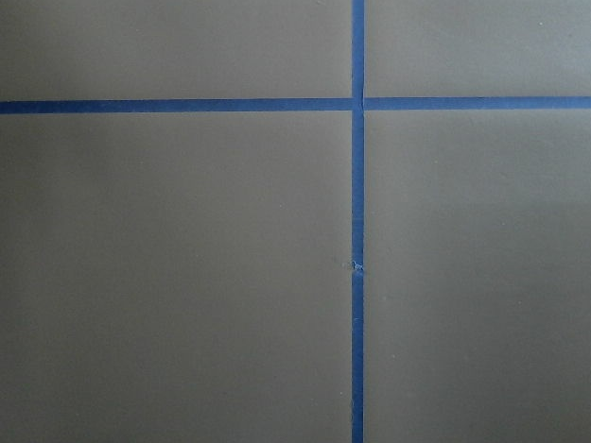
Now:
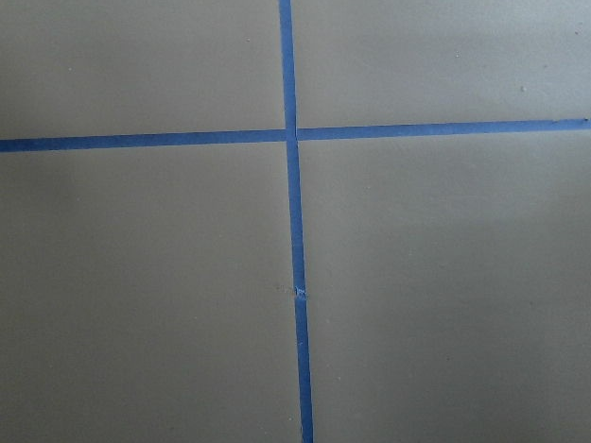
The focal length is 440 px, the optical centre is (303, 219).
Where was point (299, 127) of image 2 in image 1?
[366, 96]
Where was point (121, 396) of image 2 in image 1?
[177, 358]
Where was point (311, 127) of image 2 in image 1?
[379, 97]
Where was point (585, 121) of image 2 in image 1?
out of view
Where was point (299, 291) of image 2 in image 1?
[357, 266]
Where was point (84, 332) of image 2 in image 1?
[144, 293]
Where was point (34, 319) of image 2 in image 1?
[97, 278]
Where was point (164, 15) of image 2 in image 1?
out of view
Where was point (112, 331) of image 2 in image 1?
[171, 294]
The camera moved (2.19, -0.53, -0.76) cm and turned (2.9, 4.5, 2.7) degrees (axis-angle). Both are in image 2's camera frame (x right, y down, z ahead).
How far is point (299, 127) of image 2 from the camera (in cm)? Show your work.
In image 1: (366, 96)
Lens distortion: small
With the camera's turn undone = (366, 96) rotated by (-2.9, -4.5, -2.7) degrees = (325, 119)
Shift in x = 325 − 299 = 26 px
Pixels from centre = 325 − 303 = 22 px
Depth = (focal length × move right − pixels from centre × move ahead) / shift = (440 × 2.19 − 22 × (-0.76)) / 26 = (963.6 − (-16.72)) / 26 = 980.32 / 26 = 37.7 cm
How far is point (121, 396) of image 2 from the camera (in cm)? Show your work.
In image 1: (177, 358)
Lens distortion: small
With the camera's turn undone = (177, 358) rotated by (-2.9, -4.5, -2.7) degrees = (144, 394)
Shift in x = 144 − 121 = 23 px
Pixels from centre = 144 − 303 = -159 px
Depth = (focal length × move right − pixels from centre × move ahead) / shift = (440 × 2.19 − (-159) × (-0.76)) / 23 = (963.6 − 120.84) / 23 = 842.76 / 23 = 36.6 cm
